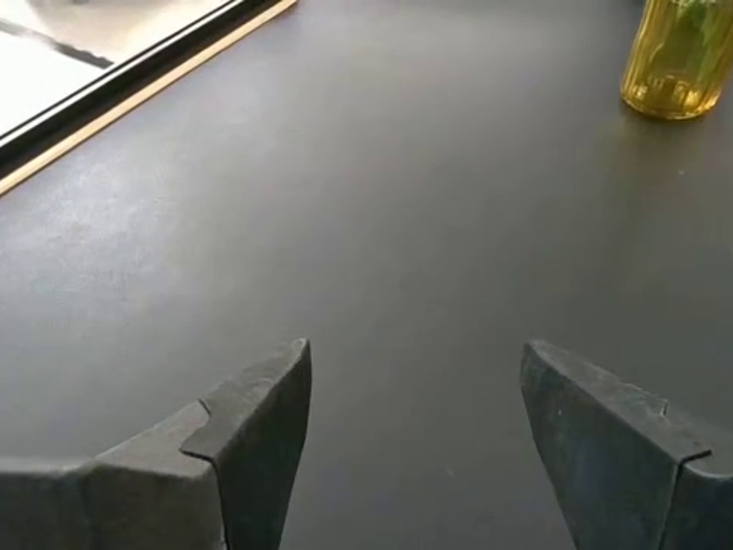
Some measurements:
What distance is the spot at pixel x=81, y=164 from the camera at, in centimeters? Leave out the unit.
37
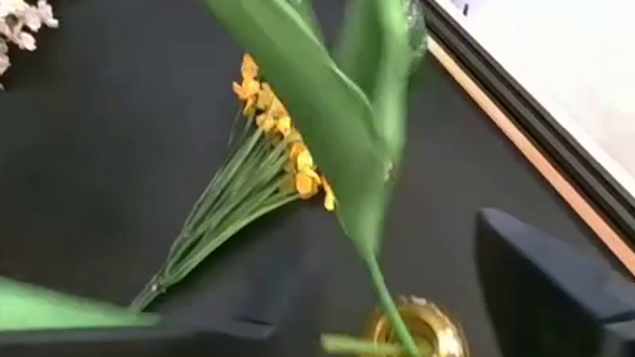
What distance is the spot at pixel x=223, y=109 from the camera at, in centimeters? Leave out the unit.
44
